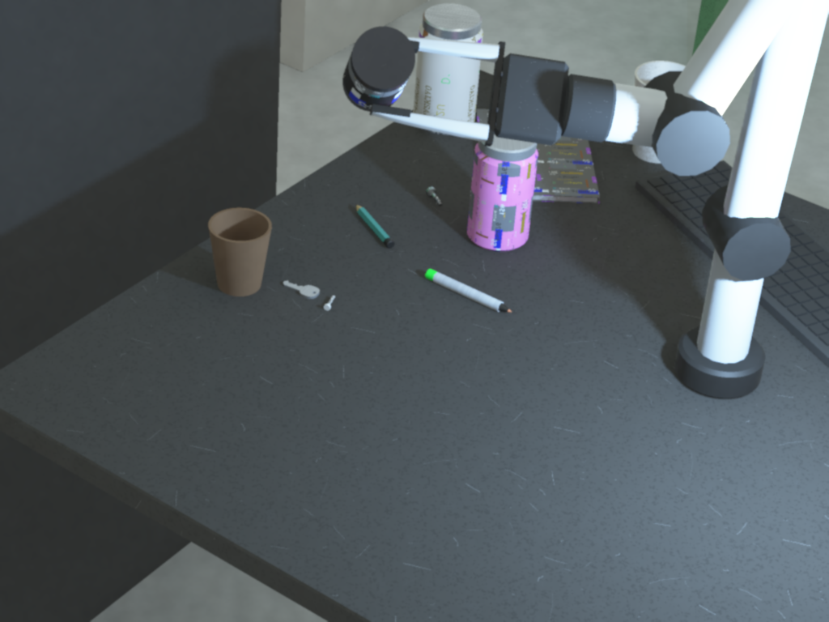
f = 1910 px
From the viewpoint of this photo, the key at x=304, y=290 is 2.10 metres away.
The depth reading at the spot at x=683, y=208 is 2.26 metres.
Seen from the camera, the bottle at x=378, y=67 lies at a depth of 1.68 metres.
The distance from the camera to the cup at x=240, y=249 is 2.04 metres.
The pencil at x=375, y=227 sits 2.20 metres from the camera.
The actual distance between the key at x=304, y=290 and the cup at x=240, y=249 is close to 0.10 metres.
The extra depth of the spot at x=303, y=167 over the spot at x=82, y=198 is 1.55 metres.
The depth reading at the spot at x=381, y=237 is 2.18 metres.
